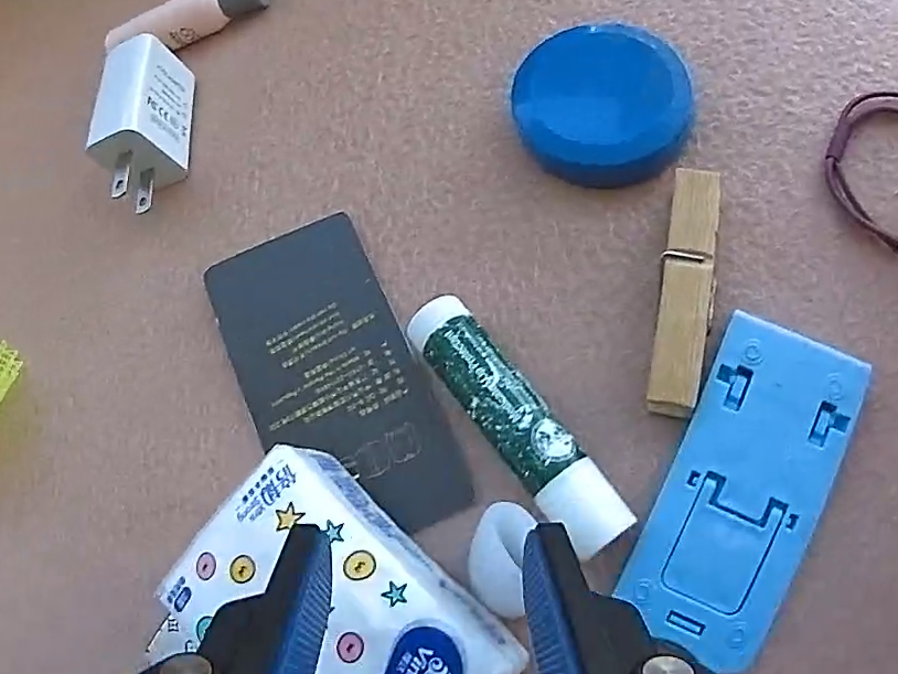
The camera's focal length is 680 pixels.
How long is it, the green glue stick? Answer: ~69 mm
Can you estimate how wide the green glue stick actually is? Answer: ~15 mm
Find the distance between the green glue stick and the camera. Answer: ~156 mm
